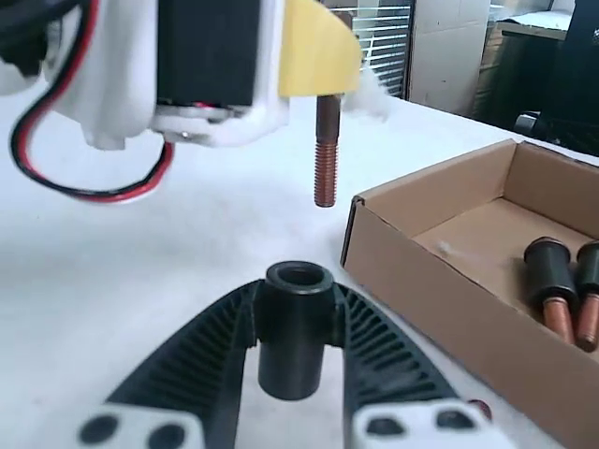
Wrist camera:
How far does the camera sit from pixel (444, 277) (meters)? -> ~0.162 meters
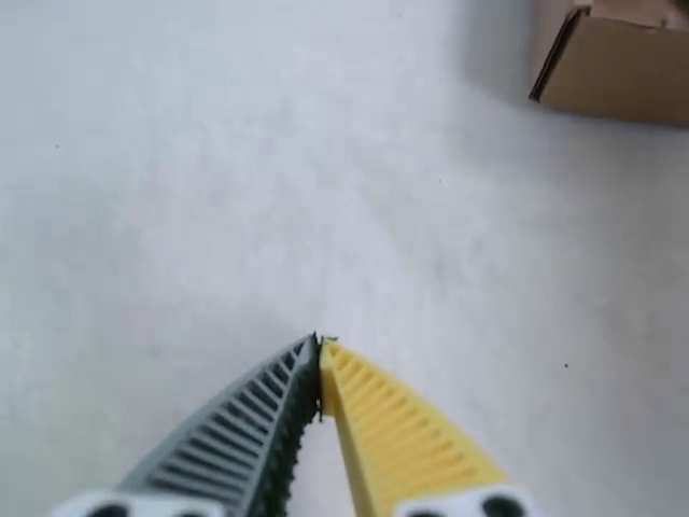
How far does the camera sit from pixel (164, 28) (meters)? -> ~0.216 meters
